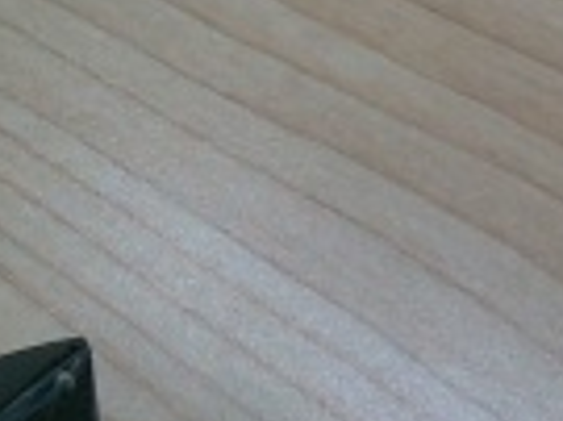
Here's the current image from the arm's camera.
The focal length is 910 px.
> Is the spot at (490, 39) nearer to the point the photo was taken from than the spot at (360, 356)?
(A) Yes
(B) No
B
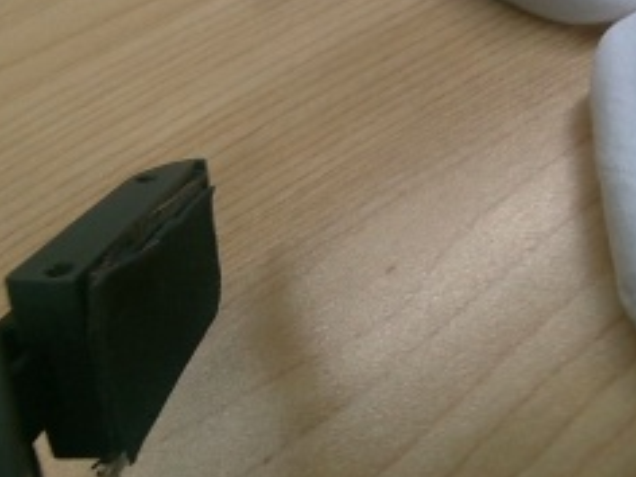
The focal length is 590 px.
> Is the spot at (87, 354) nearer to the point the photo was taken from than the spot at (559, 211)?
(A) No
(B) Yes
B
